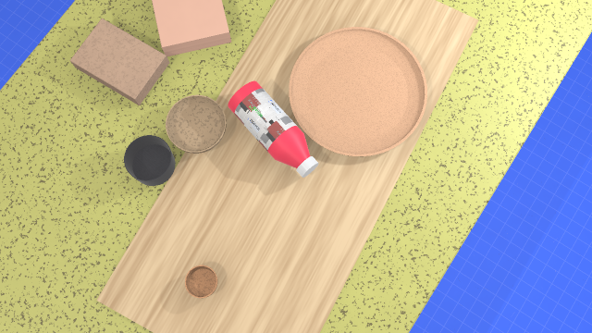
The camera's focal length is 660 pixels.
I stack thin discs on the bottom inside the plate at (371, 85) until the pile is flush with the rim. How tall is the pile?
12 mm.
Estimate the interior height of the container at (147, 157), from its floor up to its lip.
35 mm.
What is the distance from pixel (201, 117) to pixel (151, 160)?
95 mm.
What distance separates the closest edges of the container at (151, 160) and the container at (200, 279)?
130 mm.
